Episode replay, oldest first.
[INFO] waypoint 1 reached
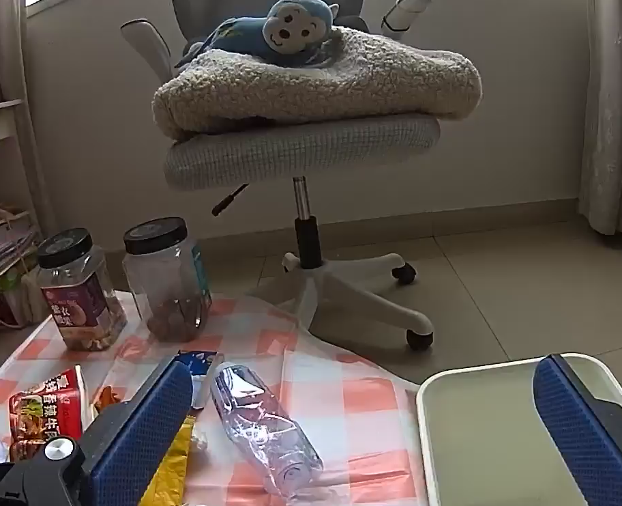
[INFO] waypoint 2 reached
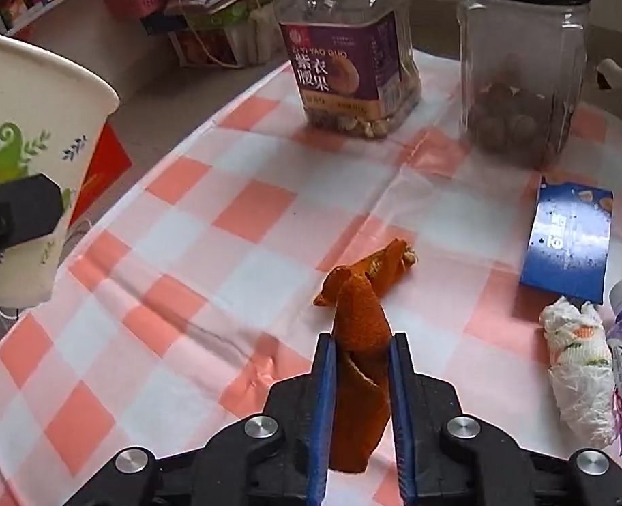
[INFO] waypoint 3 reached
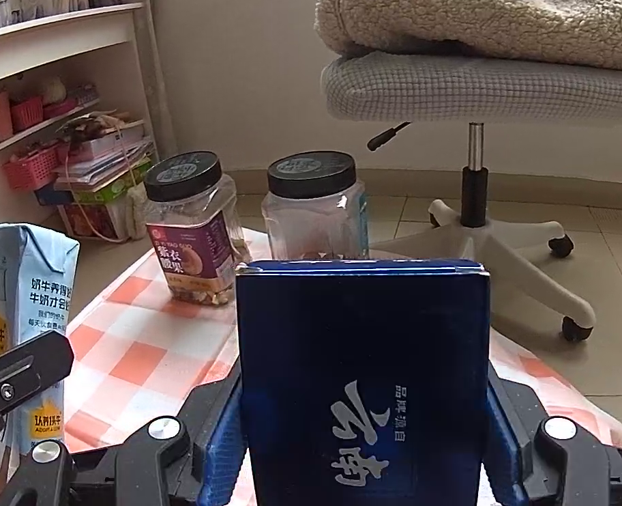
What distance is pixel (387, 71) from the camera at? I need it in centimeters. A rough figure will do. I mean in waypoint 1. ~60 centimetres
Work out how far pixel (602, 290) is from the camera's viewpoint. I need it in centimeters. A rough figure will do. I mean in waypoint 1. ~94 centimetres
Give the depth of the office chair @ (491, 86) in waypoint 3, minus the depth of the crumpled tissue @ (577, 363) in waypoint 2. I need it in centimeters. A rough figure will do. 23 centimetres
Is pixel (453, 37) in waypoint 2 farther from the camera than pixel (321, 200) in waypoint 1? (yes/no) No
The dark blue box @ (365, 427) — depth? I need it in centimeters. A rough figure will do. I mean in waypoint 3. ~9 centimetres
